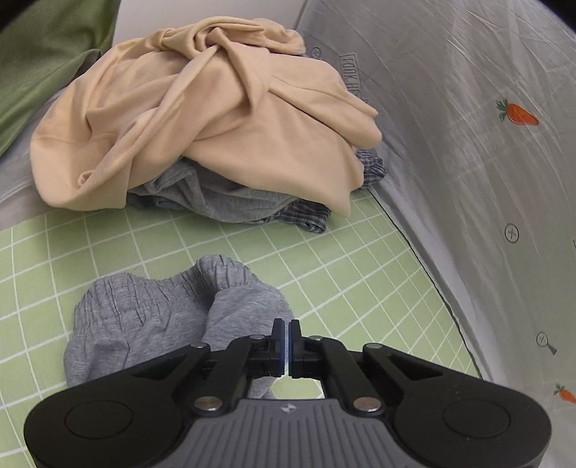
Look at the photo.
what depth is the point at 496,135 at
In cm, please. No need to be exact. 28 centimeters
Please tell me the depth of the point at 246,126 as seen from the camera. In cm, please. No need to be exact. 21 centimeters
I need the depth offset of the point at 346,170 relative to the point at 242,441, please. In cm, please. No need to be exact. 26 centimeters
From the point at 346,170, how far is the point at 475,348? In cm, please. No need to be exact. 38 centimeters
